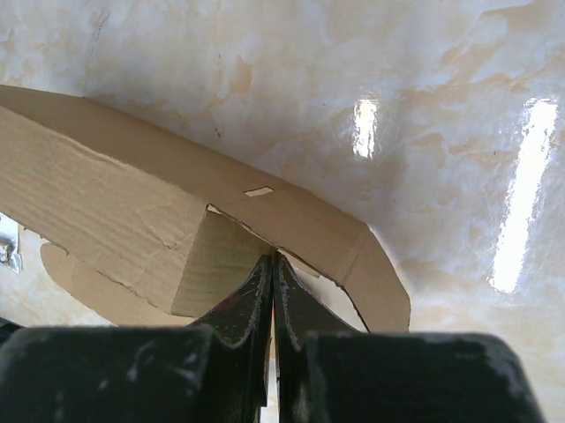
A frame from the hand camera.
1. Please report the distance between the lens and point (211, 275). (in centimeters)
14.1 centimeters
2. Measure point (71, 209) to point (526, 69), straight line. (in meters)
0.208 meters
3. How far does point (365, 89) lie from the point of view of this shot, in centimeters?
17.8 centimeters
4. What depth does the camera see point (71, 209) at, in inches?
5.9 inches
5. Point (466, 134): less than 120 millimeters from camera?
No
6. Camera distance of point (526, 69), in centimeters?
14.9 centimeters
